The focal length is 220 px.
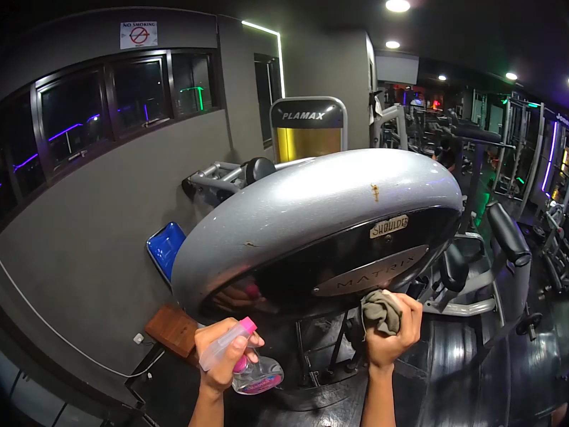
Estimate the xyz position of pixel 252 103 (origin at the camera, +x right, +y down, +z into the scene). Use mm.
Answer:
(-338, -1126, 2014)

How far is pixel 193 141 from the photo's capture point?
4.980 feet

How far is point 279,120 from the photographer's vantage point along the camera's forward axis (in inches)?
65.78

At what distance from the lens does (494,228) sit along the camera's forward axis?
3.343ft

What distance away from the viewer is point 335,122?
149.4 centimetres

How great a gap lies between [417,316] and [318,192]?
236mm

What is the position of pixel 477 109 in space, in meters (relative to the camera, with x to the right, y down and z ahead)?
(5.735, -3.201, 4.006)

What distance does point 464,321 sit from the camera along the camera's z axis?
46.68 inches

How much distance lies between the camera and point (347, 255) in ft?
1.299

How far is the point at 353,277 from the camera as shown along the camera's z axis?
239 millimetres

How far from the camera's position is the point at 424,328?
126.8 cm

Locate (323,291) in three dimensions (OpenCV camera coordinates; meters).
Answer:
(0.045, 0.091, 0.242)

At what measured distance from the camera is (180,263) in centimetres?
26.4
